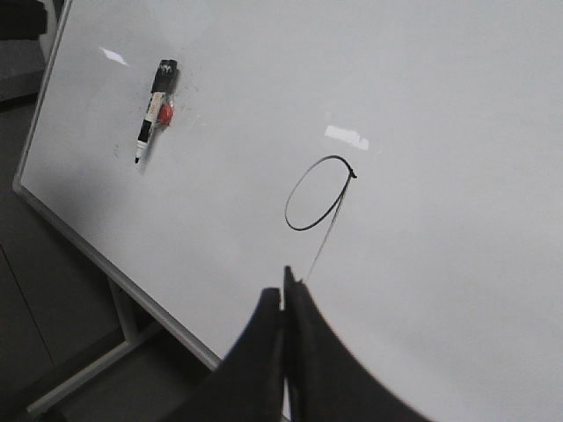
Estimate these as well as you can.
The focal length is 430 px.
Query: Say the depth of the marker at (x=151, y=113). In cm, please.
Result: about 55.1 cm
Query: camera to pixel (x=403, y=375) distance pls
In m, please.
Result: about 0.373 m
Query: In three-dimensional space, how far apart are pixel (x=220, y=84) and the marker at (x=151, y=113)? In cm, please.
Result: about 9.9 cm
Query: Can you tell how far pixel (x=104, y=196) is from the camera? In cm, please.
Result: about 65.0 cm
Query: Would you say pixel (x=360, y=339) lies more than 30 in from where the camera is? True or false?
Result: false
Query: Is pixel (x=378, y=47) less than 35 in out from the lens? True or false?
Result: true
